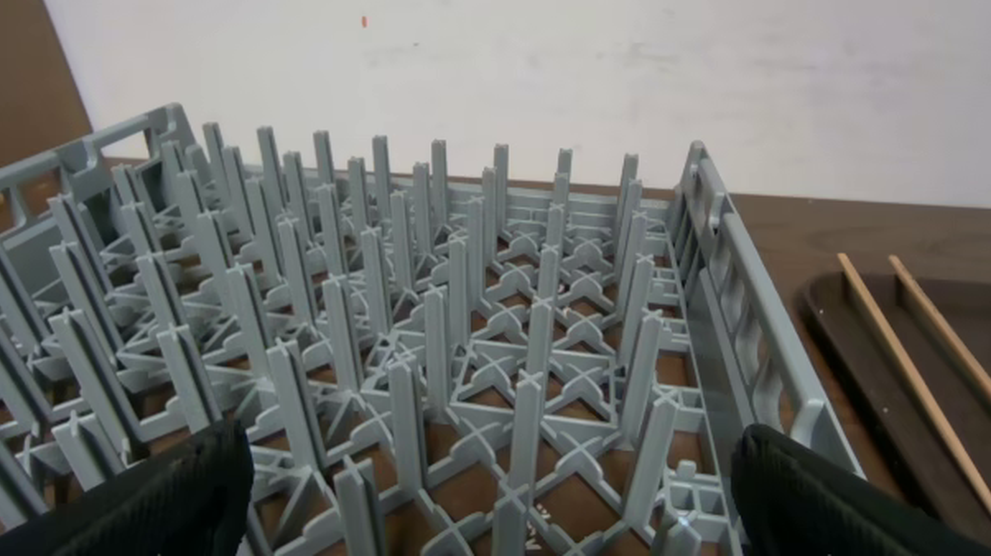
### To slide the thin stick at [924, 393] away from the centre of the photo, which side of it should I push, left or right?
left

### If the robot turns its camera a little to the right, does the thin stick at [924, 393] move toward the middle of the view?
yes

